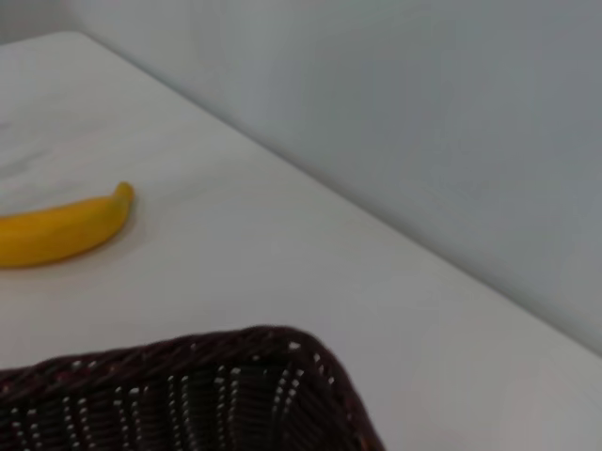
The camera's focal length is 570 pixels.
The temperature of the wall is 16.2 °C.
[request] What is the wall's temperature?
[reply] 16.2 °C
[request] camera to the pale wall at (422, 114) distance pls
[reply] approximately 44.1 centimetres
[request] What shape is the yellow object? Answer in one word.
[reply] Curved
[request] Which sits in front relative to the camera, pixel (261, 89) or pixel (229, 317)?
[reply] pixel (229, 317)
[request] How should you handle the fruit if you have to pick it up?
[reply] Grip it gently around the middle so that it doesn't get bruised or squashed.
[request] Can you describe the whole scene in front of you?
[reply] I see a yellow banana at the left, lying on a plain white surface. A dark woven basket is partly in view at the bottom, and a pale wall runs along the back. The rest of the surface in view looks mostly empty.
